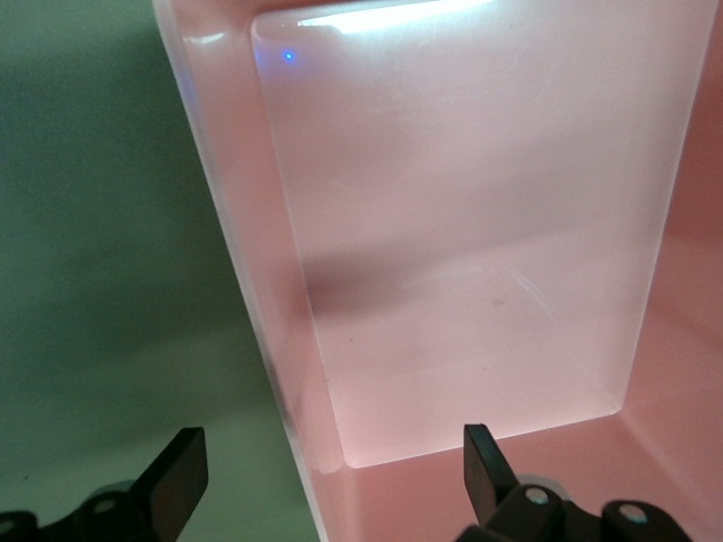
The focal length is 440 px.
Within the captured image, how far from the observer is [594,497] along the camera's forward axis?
0.288 metres

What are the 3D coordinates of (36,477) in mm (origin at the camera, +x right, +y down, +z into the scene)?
(-217, 136, 288)

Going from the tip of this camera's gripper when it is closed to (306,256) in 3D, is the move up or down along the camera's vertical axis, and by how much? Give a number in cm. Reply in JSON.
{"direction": "up", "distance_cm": 6.8}

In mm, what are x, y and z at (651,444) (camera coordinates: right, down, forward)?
(205, 122, 308)

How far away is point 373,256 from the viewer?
24.2cm

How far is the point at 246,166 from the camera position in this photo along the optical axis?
6.22 inches

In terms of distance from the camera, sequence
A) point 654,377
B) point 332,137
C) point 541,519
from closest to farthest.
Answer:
point 541,519
point 332,137
point 654,377

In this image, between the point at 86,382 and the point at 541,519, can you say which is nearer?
the point at 541,519

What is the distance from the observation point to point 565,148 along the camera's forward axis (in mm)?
227

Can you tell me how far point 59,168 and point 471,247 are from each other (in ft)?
0.689

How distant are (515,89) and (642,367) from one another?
0.219 m

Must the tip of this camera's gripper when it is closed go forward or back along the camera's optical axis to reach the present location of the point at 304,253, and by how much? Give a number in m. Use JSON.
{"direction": "forward", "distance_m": 0.071}

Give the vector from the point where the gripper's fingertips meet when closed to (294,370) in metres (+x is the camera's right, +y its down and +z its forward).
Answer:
(-0.018, -0.019, 0.017)

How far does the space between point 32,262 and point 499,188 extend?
0.244 m

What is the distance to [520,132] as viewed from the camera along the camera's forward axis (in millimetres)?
220

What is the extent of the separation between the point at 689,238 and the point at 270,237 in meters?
0.233

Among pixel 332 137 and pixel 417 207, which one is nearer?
pixel 332 137

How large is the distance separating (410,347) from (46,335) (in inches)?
8.20

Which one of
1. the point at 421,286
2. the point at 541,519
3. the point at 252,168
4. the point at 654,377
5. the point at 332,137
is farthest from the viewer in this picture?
the point at 654,377

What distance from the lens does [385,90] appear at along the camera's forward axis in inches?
7.94

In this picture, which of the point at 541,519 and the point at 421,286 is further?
the point at 421,286

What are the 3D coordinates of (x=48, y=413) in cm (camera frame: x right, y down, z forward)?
(-19.3, 8.6, 26.4)

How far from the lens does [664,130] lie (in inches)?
9.05

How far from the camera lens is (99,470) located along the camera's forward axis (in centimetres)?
29.2

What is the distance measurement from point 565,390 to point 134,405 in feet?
0.959

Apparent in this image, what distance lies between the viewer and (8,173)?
0.650 ft

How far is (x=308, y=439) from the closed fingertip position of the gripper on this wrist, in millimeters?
32
